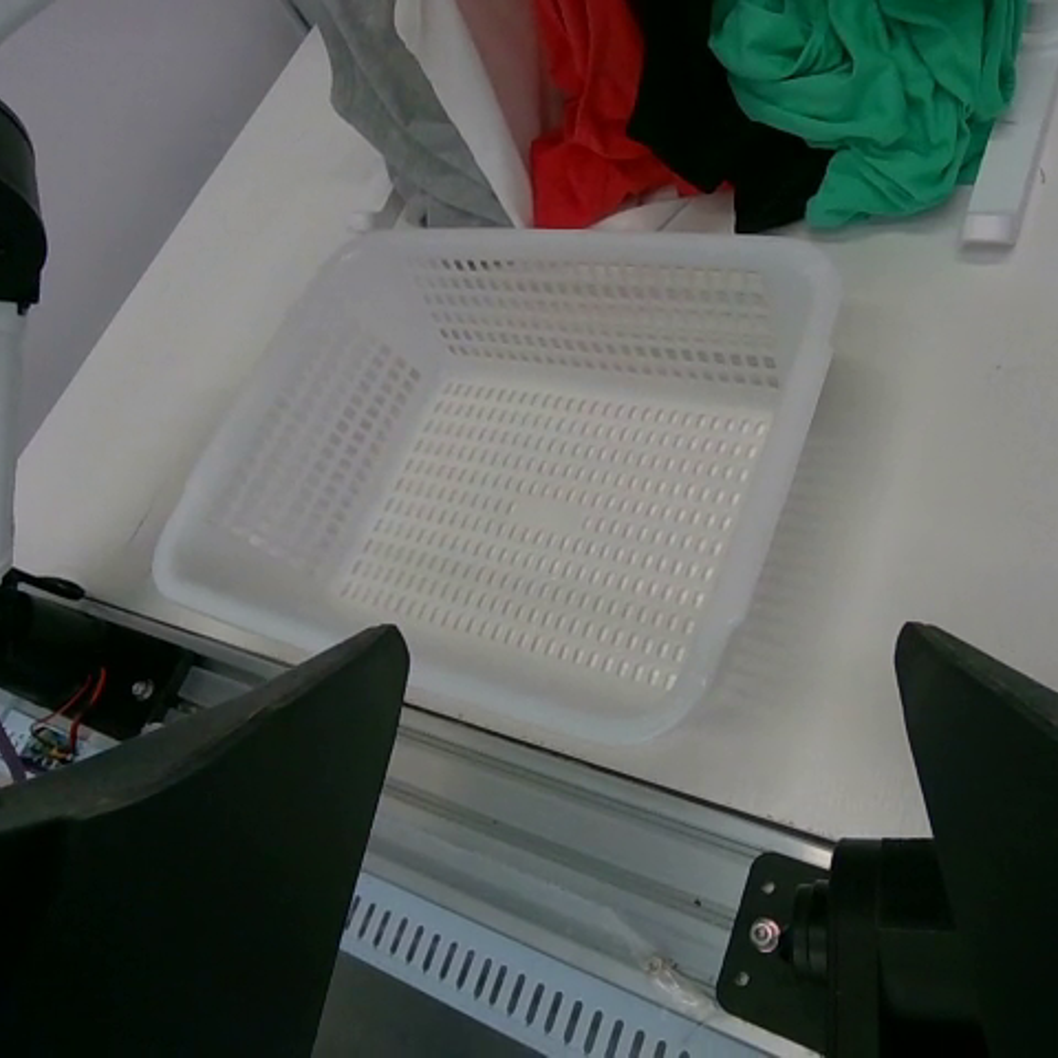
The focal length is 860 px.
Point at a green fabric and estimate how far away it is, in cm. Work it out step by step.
Location: (900, 87)
Endpoints: (746, 113), (1001, 113)
Span in the image = 1001 - 746 = 255 px
Real span ≈ 15.2 cm
Distance from the camera = focal length × real span / span in the image = 860 × 15.2 / 255 = 51.3 cm
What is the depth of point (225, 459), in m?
0.506
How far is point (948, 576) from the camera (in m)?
0.432
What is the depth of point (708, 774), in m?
0.428
